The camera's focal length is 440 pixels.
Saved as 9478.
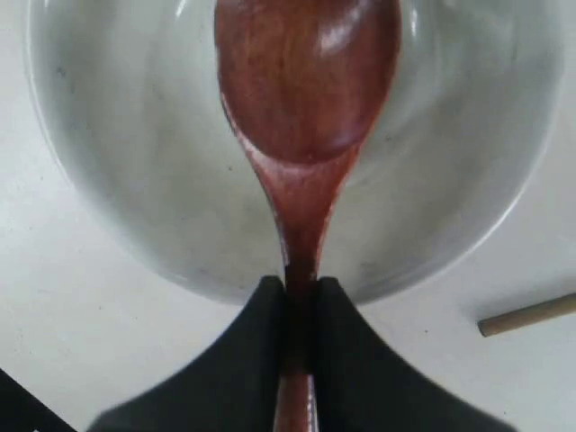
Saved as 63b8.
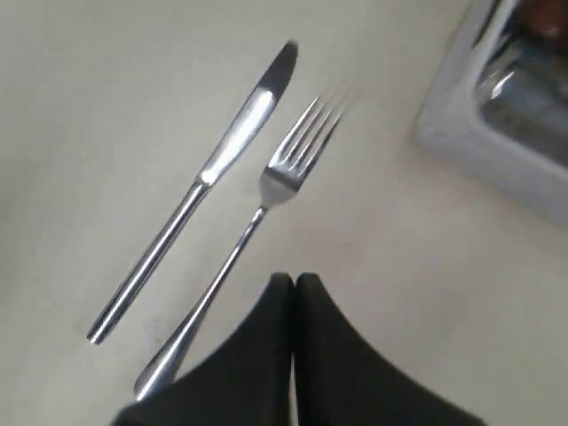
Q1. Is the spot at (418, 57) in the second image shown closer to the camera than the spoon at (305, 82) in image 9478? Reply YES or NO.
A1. NO

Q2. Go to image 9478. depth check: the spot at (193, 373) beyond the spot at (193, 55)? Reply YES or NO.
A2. NO

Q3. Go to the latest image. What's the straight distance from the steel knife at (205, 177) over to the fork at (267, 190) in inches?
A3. 1.5 inches

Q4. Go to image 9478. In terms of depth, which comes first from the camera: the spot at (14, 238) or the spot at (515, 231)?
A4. the spot at (515, 231)

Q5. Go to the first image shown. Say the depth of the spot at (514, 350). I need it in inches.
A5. 7.7 inches

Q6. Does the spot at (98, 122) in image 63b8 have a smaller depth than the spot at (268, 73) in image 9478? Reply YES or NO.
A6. NO

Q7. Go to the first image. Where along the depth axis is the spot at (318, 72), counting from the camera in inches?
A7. 3.8 inches

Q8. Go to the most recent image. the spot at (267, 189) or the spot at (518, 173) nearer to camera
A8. the spot at (518, 173)

